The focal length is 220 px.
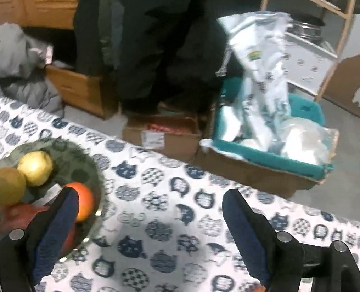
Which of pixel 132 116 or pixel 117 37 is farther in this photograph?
pixel 132 116

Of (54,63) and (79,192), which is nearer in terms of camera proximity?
(79,192)

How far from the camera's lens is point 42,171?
12.87 inches

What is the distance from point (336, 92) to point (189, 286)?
67.80 inches

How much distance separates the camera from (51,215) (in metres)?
0.08

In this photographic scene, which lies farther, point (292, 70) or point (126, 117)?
point (126, 117)

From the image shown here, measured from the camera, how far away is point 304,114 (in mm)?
663

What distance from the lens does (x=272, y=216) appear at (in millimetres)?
367

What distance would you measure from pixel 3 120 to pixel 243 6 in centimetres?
70.4

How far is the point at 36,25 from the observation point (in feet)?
2.16

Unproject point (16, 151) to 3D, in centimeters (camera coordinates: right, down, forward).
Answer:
(-31.7, 1.4, 34.2)

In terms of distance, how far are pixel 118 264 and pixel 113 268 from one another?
1.1 cm

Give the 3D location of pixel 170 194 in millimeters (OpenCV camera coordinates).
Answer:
(-14, 82, 361)

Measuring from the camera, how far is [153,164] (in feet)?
1.30

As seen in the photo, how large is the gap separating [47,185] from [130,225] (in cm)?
18.5

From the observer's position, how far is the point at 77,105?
3.068 feet

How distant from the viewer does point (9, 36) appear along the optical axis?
1.898 ft
